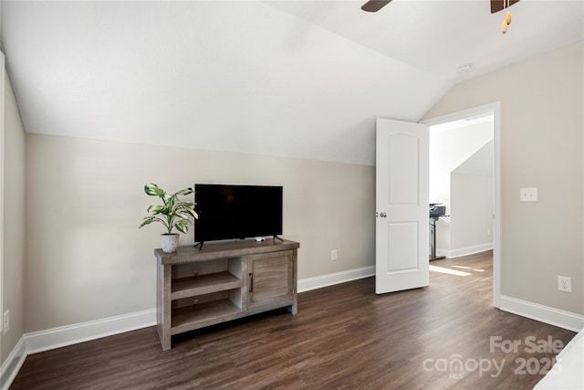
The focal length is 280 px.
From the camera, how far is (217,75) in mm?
2170

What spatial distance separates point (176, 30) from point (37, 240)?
5.96ft

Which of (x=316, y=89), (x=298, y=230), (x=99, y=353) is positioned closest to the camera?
(x=99, y=353)

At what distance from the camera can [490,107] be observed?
9.45 feet

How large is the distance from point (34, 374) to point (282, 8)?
2883 mm

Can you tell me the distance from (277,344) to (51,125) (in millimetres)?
2341

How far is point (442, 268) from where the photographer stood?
14.0ft

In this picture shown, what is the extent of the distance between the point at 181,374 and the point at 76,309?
3.52 ft

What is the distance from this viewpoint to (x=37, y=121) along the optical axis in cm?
197

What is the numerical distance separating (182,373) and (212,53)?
7.19 ft

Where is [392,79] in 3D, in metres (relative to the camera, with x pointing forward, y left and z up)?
(2.84, -1.04, 1.18)

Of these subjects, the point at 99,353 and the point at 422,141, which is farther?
the point at 422,141

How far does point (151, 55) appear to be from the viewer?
1896 mm

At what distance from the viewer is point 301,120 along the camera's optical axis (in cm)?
287

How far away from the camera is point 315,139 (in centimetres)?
315

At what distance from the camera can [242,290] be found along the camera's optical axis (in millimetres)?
2373

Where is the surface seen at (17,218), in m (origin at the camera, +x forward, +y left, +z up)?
(1.85, 1.84, -0.16)

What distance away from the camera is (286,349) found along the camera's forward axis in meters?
2.04

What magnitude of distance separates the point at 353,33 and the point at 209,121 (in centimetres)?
140

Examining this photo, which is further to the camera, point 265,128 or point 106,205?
point 265,128

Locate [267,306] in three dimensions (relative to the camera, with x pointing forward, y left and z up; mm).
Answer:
(2490, 218, -1004)

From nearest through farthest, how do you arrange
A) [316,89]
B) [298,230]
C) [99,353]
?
[99,353] < [316,89] < [298,230]
